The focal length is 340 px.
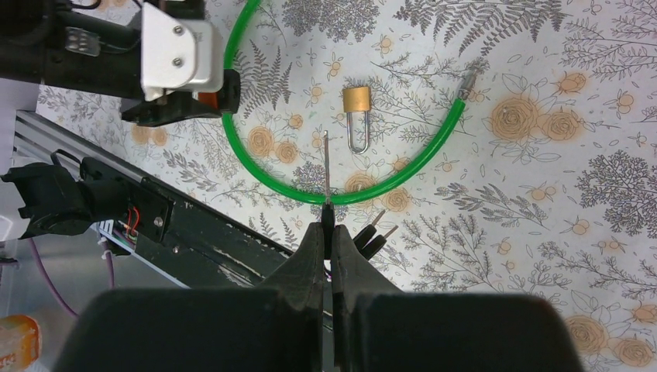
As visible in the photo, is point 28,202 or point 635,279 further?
point 28,202

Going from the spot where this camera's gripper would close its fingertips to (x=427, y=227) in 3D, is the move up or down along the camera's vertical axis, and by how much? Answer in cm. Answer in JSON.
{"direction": "down", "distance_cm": 2.3}

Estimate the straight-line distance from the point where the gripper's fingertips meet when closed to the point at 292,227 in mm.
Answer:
283

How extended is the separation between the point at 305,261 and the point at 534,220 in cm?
30.9

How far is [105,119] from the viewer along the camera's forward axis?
0.53m

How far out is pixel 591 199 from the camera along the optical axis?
0.31m

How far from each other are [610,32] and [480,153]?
0.15 meters

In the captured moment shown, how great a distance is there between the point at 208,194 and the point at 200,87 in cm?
26.9

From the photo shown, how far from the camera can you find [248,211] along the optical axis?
1.474 ft

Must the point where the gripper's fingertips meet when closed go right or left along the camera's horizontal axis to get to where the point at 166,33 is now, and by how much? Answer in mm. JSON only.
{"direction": "left", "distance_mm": 103}

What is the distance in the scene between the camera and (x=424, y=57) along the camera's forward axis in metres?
0.35

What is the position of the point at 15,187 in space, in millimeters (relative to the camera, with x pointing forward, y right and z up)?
(391, -373, 2)

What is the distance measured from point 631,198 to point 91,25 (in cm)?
46.6

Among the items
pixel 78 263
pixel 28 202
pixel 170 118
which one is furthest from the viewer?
pixel 78 263

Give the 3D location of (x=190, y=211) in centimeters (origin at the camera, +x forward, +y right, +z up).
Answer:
(48.5, -20.4, -3.2)

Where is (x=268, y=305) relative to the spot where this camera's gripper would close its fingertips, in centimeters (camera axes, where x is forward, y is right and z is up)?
(-11.6, -0.6, 0.7)

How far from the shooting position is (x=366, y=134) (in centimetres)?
37.8

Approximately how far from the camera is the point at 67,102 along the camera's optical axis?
22.21 inches

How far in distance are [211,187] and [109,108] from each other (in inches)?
9.13

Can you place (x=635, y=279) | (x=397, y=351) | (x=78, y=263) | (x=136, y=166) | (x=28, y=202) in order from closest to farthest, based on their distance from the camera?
(x=397, y=351) < (x=635, y=279) < (x=28, y=202) < (x=136, y=166) < (x=78, y=263)

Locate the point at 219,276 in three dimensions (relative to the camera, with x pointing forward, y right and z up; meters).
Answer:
(0.472, -0.158, -0.122)

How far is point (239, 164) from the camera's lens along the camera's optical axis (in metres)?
0.45

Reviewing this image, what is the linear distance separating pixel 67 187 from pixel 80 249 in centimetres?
22.2

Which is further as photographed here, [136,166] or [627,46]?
[136,166]

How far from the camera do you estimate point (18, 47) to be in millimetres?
220

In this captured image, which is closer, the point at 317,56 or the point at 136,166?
the point at 317,56

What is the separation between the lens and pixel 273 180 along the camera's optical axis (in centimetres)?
42.2
